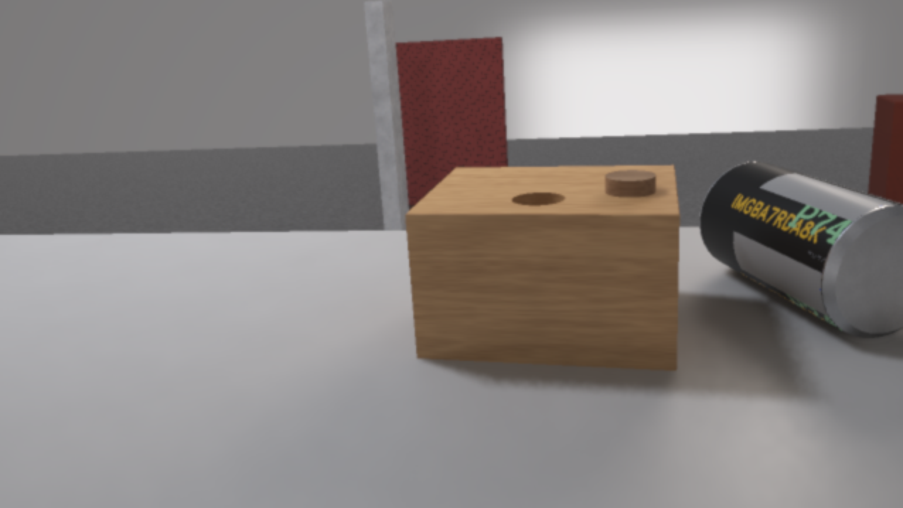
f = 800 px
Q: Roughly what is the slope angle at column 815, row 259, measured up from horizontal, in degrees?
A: 75
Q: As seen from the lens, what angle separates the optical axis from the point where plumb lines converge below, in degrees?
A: 72
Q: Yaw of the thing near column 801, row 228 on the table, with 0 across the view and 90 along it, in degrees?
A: 78
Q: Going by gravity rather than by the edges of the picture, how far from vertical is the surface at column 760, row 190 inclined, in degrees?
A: 54
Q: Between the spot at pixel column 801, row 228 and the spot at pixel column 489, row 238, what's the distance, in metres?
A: 0.156
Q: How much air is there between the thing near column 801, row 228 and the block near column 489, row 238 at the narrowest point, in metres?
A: 0.028
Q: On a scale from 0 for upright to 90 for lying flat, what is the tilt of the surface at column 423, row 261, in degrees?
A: 0
